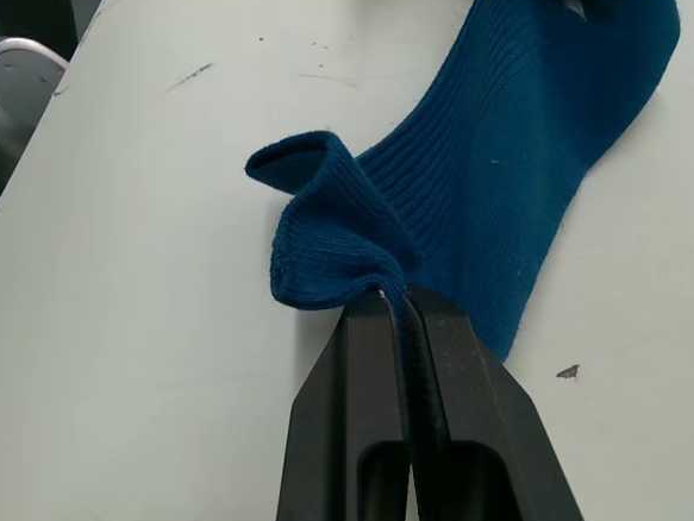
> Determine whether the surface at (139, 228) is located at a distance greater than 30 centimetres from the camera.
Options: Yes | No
No
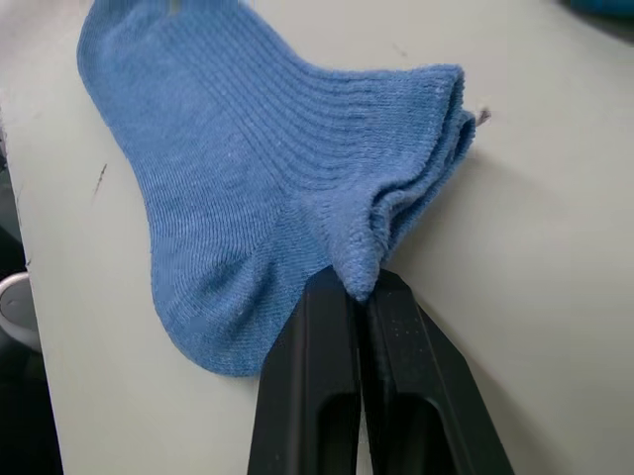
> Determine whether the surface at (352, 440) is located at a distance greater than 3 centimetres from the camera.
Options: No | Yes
Yes
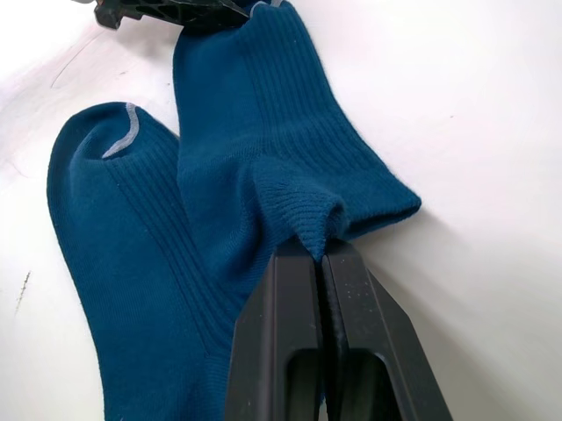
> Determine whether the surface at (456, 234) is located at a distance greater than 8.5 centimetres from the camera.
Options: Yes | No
Yes
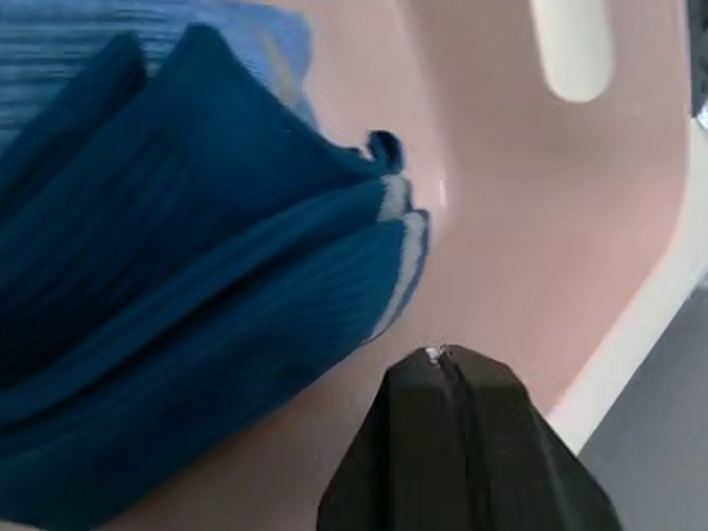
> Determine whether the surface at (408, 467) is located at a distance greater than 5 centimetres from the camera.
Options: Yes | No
Yes
